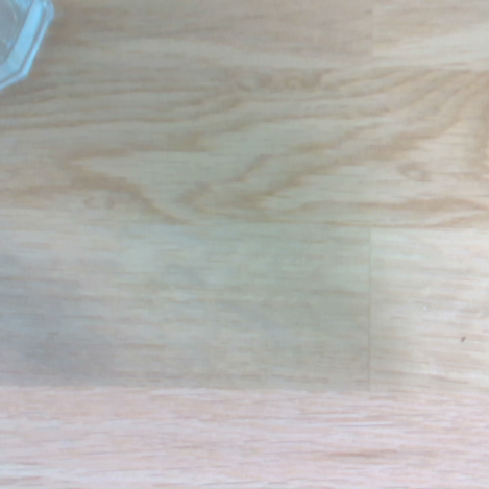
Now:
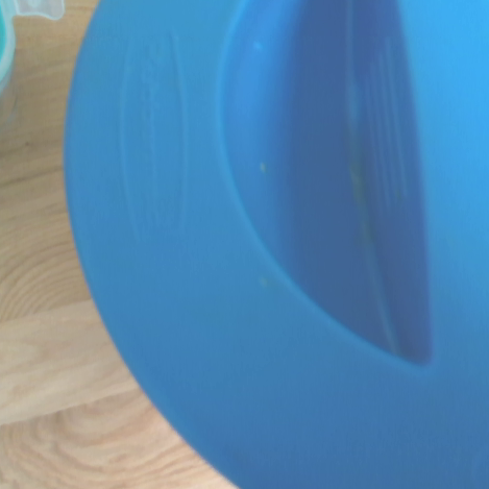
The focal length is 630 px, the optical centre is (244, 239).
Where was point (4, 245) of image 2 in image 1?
out of view
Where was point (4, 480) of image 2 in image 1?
out of view
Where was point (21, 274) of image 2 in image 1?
out of view
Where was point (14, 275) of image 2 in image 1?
out of view
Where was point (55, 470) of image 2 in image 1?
out of view
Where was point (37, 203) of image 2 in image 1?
out of view
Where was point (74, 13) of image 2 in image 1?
out of view
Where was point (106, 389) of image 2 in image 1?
out of view
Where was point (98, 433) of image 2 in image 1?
out of view
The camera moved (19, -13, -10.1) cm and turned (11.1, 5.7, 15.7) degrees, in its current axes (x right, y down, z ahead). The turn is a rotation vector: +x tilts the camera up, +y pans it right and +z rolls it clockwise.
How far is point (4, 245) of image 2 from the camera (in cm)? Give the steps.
In image 1: out of view, so can't triangulate
Depth by eye ≈ 34.1 cm
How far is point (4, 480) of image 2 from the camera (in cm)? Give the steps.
In image 1: out of view, so can't triangulate
Depth by eye ≈ 31.3 cm
